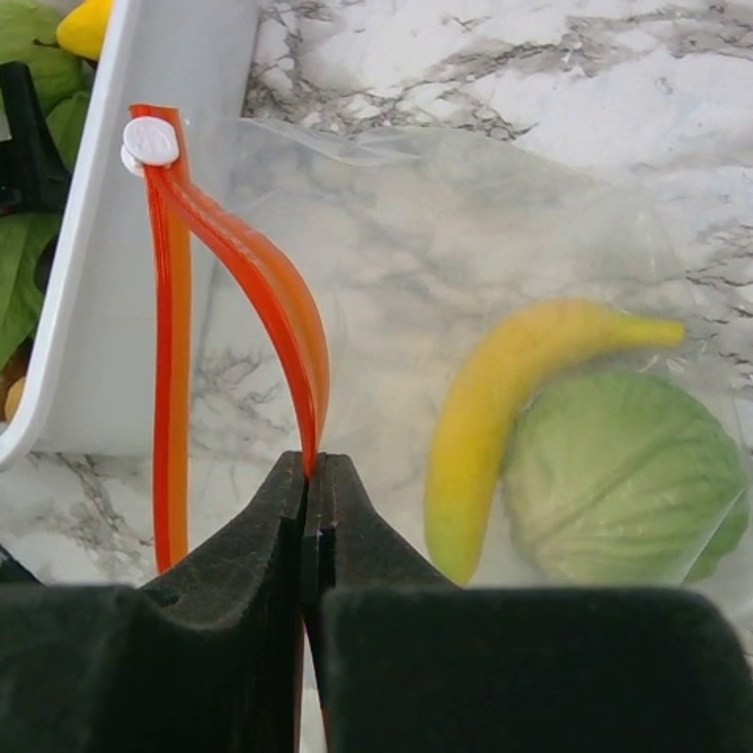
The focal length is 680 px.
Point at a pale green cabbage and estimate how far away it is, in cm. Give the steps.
Position in the image: (626, 477)
Endpoints: (504, 477), (747, 477)
Span in the image = 747 − 504 = 243 px
True span ≈ 9.1 cm
Distance = focal length × true span ÷ span in the image = 680 × 9.1 ÷ 243 = 25.5 cm
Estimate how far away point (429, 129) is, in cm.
43.9
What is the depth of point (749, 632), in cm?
29.9
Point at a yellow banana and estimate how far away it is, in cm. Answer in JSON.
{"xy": [496, 392], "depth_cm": 28.7}
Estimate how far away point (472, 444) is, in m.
0.282
